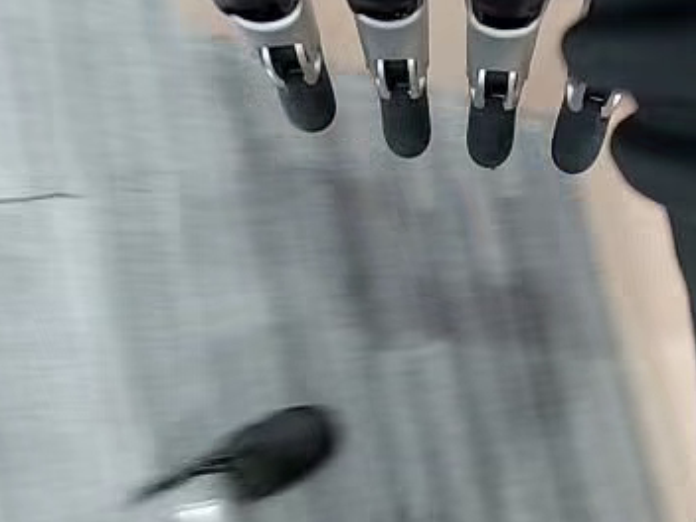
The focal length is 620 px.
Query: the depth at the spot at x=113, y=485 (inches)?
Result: Looks like 22.5in.
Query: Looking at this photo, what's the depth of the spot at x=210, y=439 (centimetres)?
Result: Somewhere near 58.8cm.
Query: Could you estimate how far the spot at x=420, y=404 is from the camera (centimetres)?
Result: Looks like 62.1cm.
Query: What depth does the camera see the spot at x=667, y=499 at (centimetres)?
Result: About 59.1cm from the camera.
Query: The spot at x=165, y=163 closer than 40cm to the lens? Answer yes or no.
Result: no
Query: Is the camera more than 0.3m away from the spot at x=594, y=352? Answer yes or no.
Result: yes
